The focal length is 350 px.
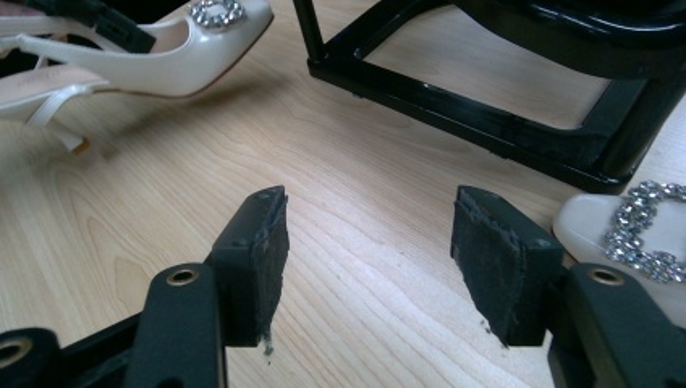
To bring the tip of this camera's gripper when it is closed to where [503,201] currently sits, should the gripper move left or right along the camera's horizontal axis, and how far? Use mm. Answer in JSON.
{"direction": "right", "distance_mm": 32}

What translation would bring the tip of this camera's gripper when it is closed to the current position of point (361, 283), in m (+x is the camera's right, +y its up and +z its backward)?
(0.003, -0.047, -0.096)

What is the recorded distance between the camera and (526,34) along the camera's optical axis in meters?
0.157

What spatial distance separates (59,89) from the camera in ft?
0.855

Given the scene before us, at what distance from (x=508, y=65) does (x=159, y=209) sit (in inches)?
12.12

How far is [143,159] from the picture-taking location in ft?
1.044

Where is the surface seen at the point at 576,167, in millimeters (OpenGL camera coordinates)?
(141, 16, -210)

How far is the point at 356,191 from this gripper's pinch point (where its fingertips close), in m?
0.136

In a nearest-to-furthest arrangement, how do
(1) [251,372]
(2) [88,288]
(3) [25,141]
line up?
(1) [251,372] < (2) [88,288] < (3) [25,141]

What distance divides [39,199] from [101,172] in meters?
0.059

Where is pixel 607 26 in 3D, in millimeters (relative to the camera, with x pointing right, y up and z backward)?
(106, 67, -140)

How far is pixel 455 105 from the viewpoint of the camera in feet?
0.855

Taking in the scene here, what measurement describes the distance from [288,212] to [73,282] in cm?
16.5

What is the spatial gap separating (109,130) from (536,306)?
407 mm

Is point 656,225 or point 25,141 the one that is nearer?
point 656,225

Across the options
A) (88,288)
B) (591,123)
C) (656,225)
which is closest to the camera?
(656,225)

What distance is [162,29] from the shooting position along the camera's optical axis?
0.311m

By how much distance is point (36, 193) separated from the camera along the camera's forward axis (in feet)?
1.057

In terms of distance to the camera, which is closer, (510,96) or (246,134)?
(510,96)

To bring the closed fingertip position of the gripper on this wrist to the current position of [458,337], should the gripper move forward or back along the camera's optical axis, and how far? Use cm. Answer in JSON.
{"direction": "forward", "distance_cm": 6.9}

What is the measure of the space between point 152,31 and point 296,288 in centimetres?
26.5

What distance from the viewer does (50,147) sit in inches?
14.16

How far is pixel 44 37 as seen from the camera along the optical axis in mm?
264

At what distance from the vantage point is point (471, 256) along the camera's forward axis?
91 millimetres

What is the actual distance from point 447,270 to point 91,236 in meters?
0.269

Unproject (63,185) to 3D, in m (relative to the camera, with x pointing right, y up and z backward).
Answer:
(-0.256, 0.008, -0.321)

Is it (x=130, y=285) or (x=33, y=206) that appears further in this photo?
(x=33, y=206)
